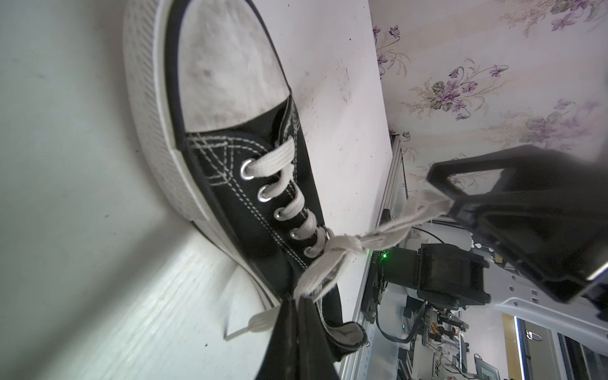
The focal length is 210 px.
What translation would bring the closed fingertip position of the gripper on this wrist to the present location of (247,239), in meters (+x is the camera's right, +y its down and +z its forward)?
(-0.026, -0.027, 0.008)

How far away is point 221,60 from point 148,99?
0.027 metres

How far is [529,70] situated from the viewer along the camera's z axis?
1.272 feet

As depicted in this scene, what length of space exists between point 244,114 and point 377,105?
361 millimetres

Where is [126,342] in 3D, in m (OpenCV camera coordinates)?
(-0.072, 0.060, 0.088)

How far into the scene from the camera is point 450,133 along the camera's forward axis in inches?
20.46

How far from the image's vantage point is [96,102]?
0.075 meters

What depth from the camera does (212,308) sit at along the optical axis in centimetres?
12.1

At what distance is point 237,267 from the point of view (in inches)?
5.31

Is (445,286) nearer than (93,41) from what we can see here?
No

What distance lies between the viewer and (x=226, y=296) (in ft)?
0.423

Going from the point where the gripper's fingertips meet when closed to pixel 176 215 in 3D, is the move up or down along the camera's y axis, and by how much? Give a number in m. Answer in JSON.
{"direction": "up", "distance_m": 0.038}

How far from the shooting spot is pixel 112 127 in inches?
3.13

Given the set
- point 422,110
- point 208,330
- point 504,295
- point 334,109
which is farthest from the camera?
point 422,110

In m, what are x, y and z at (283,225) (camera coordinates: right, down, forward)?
(-0.009, 0.019, 0.116)

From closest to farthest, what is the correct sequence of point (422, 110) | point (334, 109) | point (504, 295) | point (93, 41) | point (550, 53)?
1. point (93, 41)
2. point (334, 109)
3. point (504, 295)
4. point (550, 53)
5. point (422, 110)

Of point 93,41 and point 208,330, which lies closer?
point 93,41

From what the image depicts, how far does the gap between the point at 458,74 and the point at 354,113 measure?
1.012 ft

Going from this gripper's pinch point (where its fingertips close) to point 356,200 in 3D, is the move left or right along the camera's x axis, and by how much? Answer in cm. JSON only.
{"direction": "right", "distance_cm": 8.3}

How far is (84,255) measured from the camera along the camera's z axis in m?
0.076

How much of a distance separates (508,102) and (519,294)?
349 millimetres

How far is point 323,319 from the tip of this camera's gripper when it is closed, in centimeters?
9.2

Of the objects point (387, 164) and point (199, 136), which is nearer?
point (199, 136)

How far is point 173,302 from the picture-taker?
0.103 meters

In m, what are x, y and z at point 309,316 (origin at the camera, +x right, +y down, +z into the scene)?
(0.003, 0.045, 0.079)

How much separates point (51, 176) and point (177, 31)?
5.9 cm

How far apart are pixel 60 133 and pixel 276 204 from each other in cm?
8.1
